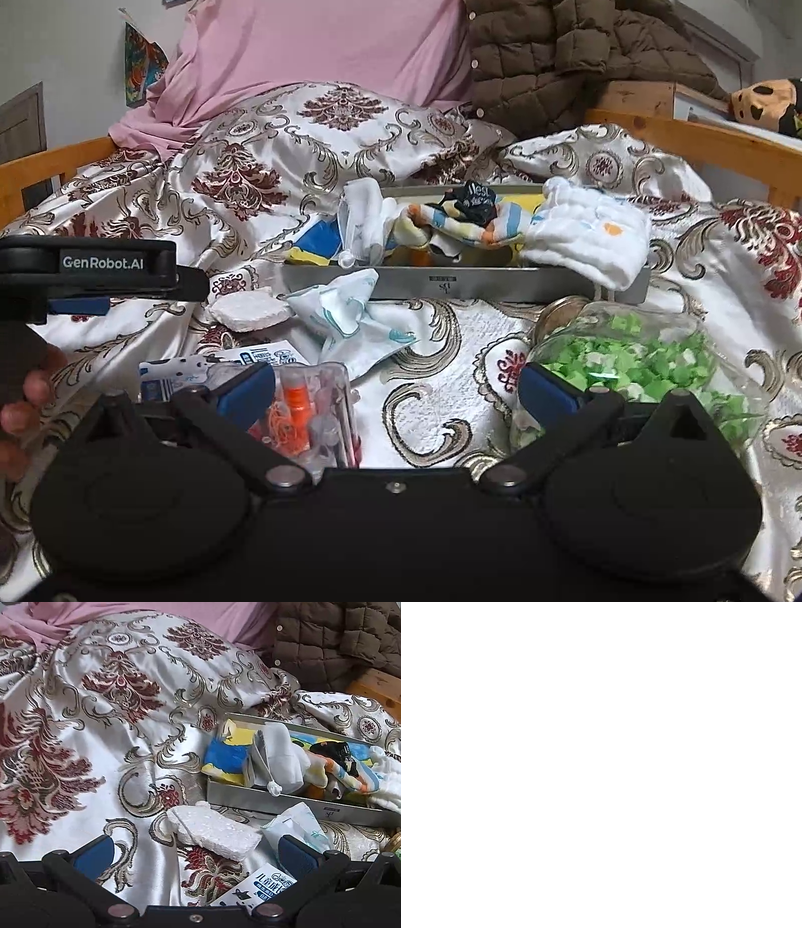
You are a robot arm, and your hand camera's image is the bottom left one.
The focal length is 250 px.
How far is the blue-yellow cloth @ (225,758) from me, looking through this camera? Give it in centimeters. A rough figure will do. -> Around 38 cm
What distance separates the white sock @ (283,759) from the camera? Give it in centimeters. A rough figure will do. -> Around 31 cm
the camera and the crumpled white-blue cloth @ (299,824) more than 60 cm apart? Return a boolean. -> False
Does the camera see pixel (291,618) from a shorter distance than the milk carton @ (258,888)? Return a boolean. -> False
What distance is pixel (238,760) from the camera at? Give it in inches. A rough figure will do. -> Around 15 in
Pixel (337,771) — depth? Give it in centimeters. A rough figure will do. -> Around 28 cm
